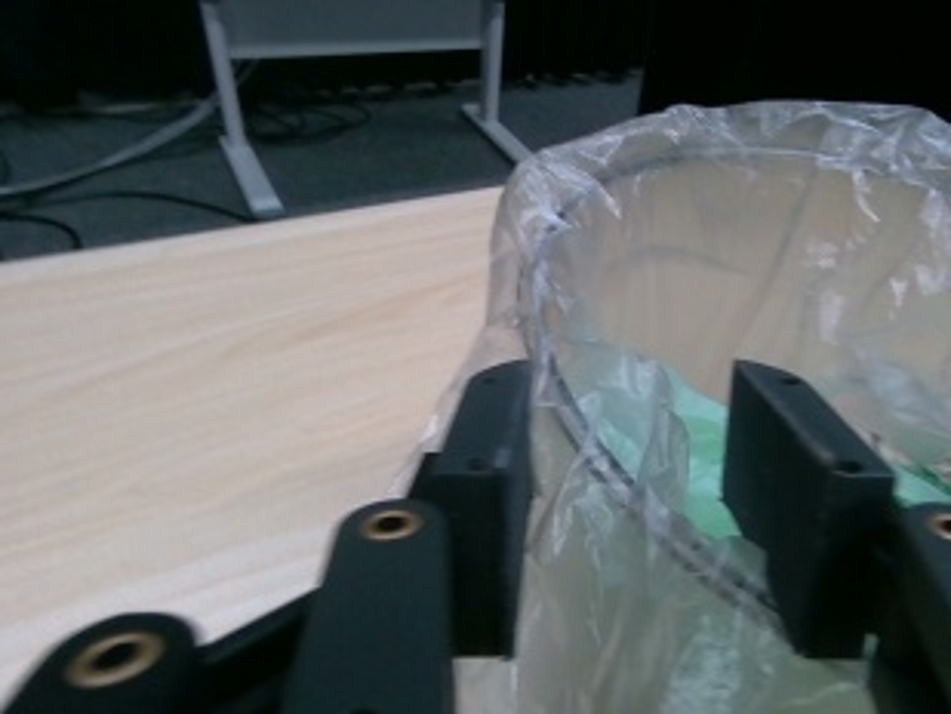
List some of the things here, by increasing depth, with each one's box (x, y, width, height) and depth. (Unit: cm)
- white metal stand: [200, 0, 329, 219], 164.4 cm
- black cable: [117, 120, 105, 49], 191.8 cm
- black cable: [37, 102, 160, 24], 197.8 cm
- black cable: [246, 105, 126, 40], 205.3 cm

